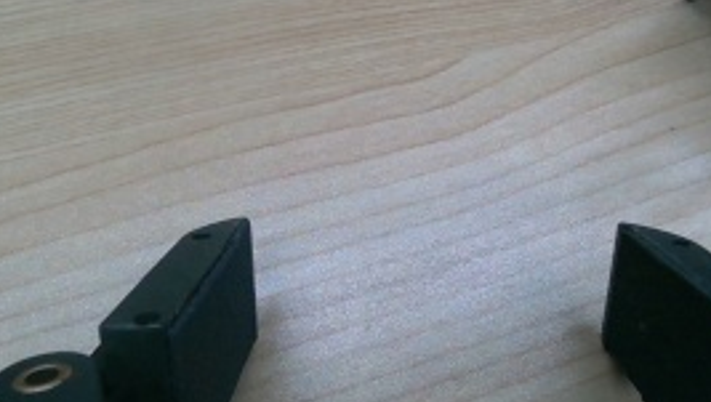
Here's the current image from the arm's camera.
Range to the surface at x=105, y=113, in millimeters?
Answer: 141 millimeters
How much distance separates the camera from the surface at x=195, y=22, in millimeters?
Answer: 156 millimeters
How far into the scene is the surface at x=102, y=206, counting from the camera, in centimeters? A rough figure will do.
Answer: 13 centimeters
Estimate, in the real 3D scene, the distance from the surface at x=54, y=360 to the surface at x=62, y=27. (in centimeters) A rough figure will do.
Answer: 12 centimeters
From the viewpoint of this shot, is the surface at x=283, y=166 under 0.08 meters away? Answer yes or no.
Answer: No
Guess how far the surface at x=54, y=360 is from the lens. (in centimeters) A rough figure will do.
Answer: 7 centimeters
